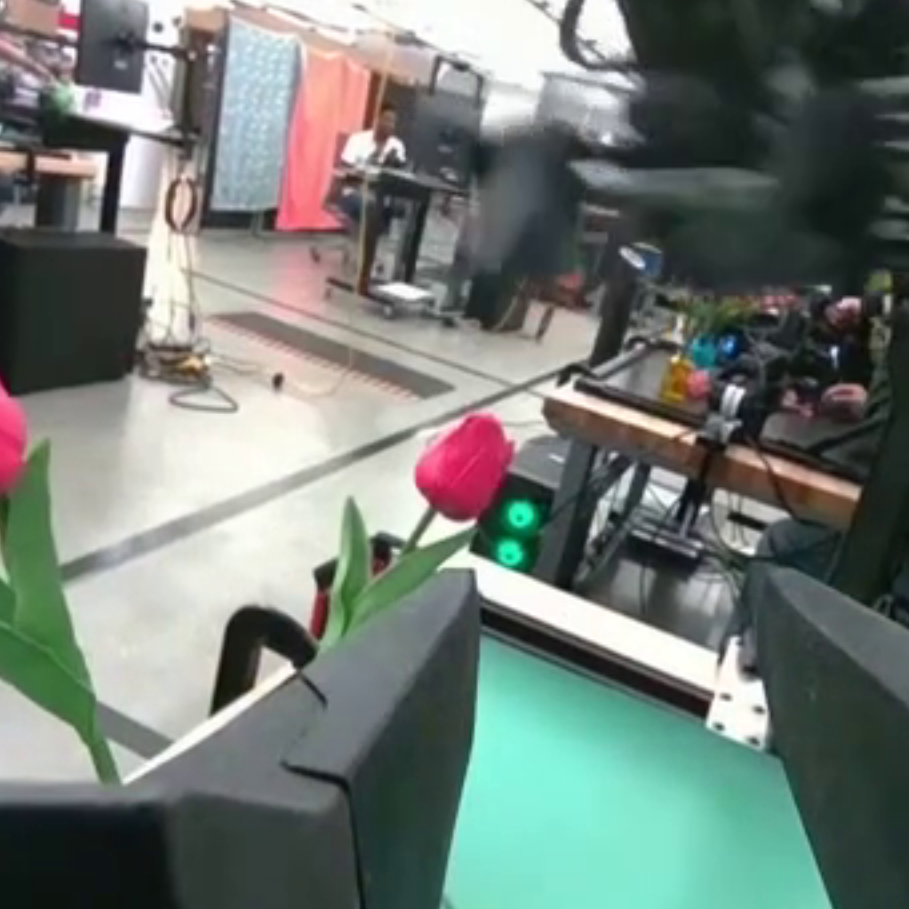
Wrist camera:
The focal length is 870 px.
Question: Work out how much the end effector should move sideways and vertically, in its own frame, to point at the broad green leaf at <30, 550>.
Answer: 187 millimetres left, then 72 millimetres down

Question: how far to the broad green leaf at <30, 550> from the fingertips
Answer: approximately 261 millimetres

